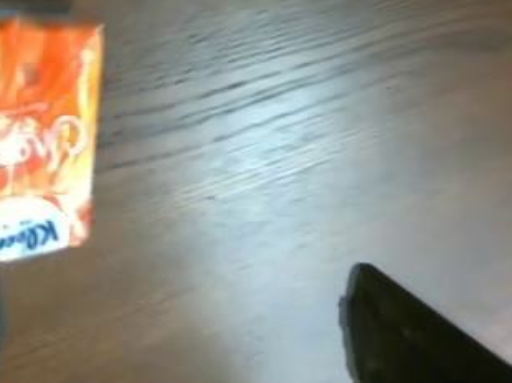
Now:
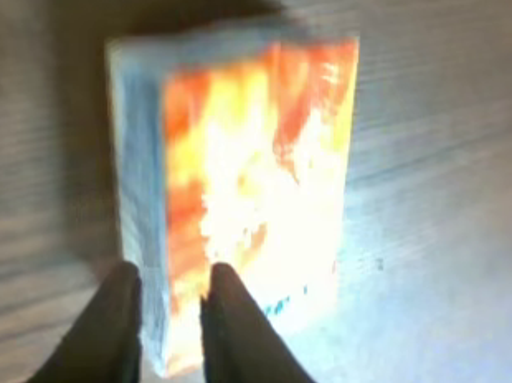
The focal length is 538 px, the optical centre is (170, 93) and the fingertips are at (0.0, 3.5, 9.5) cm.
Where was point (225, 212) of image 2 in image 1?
out of view
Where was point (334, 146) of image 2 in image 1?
[77, 109]
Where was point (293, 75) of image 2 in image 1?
[30, 44]
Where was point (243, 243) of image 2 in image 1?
out of view
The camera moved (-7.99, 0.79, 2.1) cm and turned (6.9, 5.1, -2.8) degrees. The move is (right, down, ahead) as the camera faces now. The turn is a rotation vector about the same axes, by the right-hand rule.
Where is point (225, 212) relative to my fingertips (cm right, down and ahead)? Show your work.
Match in image 1: out of view, so can't triangulate
Depth ≈ 11.4 cm
Right of the camera = (x - centre x) × depth / focal length = (225 - 170) × 11.4 / 538 = 1.2 cm
Down from the camera = (y - centre y) × depth / focal length = (212 - 93) × 11.4 / 538 = 2.5 cm
From the fingertips = (right, down, depth) - fingertips = (1.2, 2.5, 11.4) - (0.0, 3.5, 9.5) = (1.2, -1.0, 1.9) cm
Between the fingers? no
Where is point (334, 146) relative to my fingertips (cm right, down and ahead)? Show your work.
Match in image 1: (77, 109)
Lens distortion: small
Corrected for the turn = (77, 109) rotated by (-6.9, -5.1, 2.8) degrees = (23, 169)
Shift in x = 23 - 334 = -311 px
Pixels from centre = 23 - 170 = -147 px
Depth = (focal length × move right - pixels from centre × move ahead) / shift = (538 × (-7.99) - (-147) × 2.1) / (-311) = (-4298.62 - (-308.7)) / (-311) = -3989.92 / (-311) = 12.8 cm
Right of the camera = (x - centre x) × depth / focal length = (334 - 170) × 12.8 / 538 = 3.9 cm
Down from the camera = (y - centre y) × depth / focal length = (146 - 93) × 12.8 / 538 = 1.3 cm
From the fingertips = (right, down, depth) - fingertips = (3.9, 1.3, 12.8) - (0.0, 3.5, 9.5) = (3.9, -2.2, 3.3) cm
Between the fingers? no
